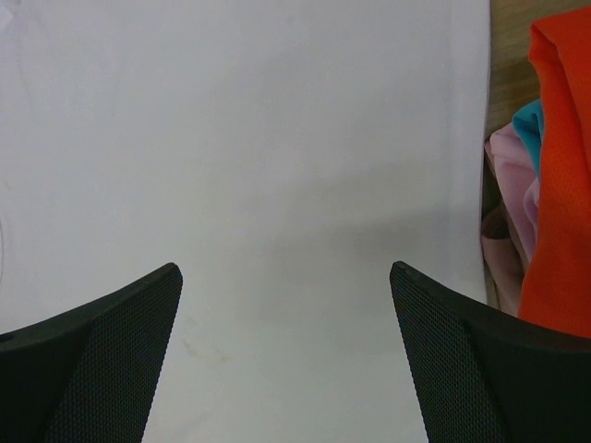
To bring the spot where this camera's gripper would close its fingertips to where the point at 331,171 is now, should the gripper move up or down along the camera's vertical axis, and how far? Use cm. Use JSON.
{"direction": "up", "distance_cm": 5.5}

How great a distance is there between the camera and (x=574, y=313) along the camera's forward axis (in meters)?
0.134

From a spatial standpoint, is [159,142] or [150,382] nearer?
[150,382]

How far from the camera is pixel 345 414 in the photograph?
0.269 meters

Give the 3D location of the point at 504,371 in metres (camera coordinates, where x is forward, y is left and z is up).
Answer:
(0.067, -0.039, -0.028)

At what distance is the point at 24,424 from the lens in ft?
0.220

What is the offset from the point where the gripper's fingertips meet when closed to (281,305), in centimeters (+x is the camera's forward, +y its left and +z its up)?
(12.7, 0.7, -4.2)

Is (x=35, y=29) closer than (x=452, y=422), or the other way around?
(x=452, y=422)

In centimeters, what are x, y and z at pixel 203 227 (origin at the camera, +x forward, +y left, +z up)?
(29.3, 7.6, -0.3)

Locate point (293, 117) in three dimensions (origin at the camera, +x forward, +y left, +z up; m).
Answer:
(0.250, 0.003, 0.073)

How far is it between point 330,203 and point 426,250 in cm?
7.0

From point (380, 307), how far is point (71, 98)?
12.87 inches

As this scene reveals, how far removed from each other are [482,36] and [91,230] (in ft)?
1.155

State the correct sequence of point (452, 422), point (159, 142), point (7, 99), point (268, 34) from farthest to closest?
1. point (7, 99)
2. point (159, 142)
3. point (268, 34)
4. point (452, 422)

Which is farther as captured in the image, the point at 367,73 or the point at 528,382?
the point at 367,73

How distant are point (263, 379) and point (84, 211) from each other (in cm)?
23.1

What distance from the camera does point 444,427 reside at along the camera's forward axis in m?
0.096

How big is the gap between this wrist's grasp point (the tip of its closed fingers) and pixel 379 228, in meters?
0.108

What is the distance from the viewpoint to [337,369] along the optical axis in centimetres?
26.6

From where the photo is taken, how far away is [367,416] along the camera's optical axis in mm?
262

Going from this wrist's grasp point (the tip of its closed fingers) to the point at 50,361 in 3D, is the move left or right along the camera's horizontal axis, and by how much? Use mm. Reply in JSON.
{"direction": "left", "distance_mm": 44}

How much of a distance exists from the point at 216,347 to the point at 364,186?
0.185 m

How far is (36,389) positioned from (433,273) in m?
0.210

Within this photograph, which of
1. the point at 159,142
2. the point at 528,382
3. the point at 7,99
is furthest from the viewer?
the point at 7,99

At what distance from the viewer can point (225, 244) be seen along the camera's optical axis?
0.943 ft

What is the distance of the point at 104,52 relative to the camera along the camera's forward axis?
307 millimetres

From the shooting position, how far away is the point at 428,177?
22.2 cm
